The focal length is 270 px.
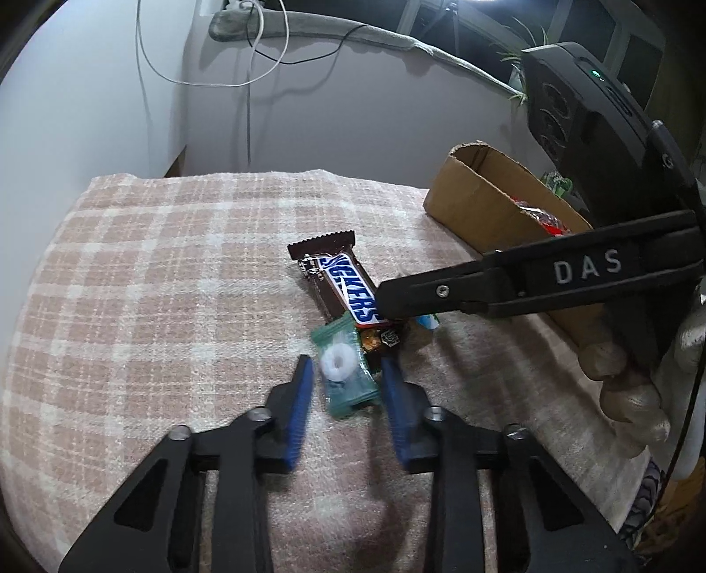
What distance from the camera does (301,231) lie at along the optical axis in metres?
0.180

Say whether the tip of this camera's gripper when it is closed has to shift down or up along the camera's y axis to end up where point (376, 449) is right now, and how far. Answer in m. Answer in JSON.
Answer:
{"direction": "down", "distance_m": 0.035}

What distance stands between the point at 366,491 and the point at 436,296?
89 millimetres

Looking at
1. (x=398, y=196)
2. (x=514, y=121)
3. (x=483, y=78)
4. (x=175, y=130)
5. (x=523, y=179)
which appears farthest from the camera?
(x=514, y=121)

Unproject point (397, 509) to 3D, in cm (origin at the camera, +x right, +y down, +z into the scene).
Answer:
(2.2, 9.4, 8.9)

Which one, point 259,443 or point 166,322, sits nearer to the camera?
point 259,443

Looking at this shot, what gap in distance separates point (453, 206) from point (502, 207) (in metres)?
0.046

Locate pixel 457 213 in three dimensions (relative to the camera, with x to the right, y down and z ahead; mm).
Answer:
(94, -68, 212)

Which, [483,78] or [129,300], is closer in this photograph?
[129,300]

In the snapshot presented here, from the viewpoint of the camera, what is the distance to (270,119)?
49.4 cm

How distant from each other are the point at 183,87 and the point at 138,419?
0.599 m

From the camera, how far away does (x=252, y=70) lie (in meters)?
0.390

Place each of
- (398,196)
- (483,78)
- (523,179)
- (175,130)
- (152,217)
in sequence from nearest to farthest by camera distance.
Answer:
(152,217) < (398,196) < (523,179) < (175,130) < (483,78)

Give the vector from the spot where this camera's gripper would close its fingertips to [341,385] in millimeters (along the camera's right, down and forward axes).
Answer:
(-2, 6, -16)

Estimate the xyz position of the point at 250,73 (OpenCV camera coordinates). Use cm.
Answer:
(-20.0, -45.3, 39.4)

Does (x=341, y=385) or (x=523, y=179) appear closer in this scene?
(x=341, y=385)

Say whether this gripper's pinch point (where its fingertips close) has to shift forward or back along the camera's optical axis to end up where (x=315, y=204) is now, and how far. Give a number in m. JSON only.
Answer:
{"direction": "forward", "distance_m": 0.069}

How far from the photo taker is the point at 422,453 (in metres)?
0.067

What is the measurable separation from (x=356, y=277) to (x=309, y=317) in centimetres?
3.3

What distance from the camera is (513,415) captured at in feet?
0.429

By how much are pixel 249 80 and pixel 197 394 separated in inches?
23.34

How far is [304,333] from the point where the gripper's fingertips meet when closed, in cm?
2.7

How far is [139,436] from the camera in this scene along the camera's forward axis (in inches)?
3.13

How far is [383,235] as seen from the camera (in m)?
0.199

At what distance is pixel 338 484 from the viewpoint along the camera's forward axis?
0.092m

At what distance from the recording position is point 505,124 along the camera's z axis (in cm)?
56.6

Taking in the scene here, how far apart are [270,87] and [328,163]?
0.801ft
